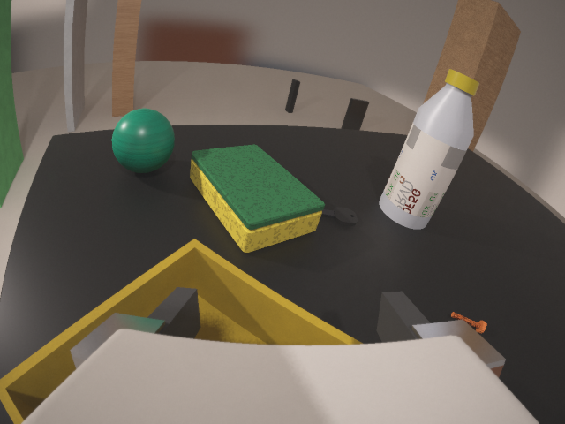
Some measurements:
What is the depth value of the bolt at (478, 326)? 17.0 cm
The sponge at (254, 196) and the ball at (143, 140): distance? 10.0 cm
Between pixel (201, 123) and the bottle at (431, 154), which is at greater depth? pixel (201, 123)
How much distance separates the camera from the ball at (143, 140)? 20.6 cm
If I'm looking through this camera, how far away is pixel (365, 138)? 45.8 cm
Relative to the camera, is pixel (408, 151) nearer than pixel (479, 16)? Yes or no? yes
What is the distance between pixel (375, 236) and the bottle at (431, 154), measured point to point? 8.6 cm
